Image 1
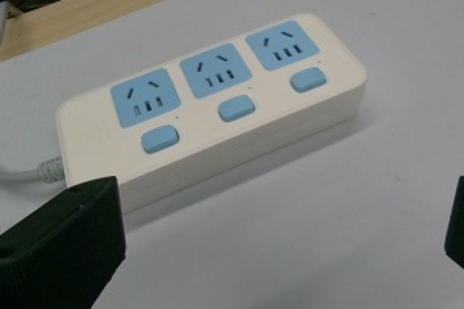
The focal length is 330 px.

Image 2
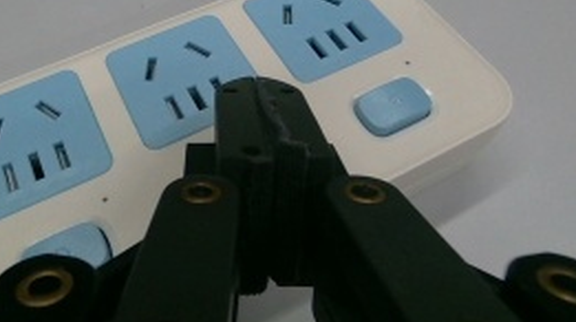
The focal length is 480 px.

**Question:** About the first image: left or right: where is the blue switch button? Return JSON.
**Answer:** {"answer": "left"}

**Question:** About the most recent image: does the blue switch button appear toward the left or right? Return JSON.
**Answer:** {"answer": "right"}

